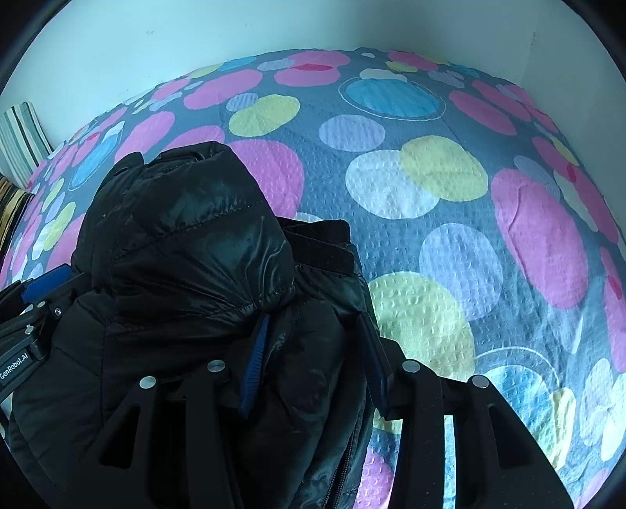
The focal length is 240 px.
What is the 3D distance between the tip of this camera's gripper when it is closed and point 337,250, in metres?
0.044

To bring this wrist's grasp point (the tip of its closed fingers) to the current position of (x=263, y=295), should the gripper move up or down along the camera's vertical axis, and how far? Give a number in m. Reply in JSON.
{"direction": "up", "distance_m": 0.021}

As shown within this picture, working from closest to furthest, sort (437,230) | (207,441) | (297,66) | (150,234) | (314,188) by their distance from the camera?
(207,441) < (150,234) < (437,230) < (314,188) < (297,66)

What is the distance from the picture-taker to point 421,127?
0.241 metres

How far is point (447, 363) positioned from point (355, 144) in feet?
0.714

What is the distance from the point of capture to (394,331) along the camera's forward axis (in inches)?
5.57

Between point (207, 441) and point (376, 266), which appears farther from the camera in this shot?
point (376, 266)

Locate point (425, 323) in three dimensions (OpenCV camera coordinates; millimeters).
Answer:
(70, 40, 141)

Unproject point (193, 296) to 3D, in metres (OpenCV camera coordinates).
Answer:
(-0.055, 0.015, 0.096)

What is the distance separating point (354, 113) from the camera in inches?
10.19

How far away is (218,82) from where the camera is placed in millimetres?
355

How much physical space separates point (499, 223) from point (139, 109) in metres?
0.714

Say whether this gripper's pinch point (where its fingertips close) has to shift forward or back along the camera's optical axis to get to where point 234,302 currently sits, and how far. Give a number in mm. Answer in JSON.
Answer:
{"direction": "back", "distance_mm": 25}

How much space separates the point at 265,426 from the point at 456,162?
0.889 ft

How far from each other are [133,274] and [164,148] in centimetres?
27.5

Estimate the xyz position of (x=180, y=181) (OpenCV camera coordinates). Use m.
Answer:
(-0.067, -0.039, 0.099)

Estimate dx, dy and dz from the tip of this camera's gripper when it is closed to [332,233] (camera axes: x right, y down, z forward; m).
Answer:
(0.008, -0.054, 0.019)

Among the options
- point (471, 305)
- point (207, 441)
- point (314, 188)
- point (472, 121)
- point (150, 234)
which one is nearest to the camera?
point (207, 441)

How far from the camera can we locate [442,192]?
0.190 meters

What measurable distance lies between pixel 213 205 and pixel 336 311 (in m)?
0.079

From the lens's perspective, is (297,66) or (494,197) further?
(297,66)

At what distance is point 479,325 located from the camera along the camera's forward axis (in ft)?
0.443

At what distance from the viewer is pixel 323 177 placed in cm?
20.8

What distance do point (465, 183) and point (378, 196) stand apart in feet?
0.316

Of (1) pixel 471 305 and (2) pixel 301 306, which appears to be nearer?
(2) pixel 301 306

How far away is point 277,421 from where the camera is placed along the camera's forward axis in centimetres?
6.8

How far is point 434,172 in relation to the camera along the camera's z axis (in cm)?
20.2
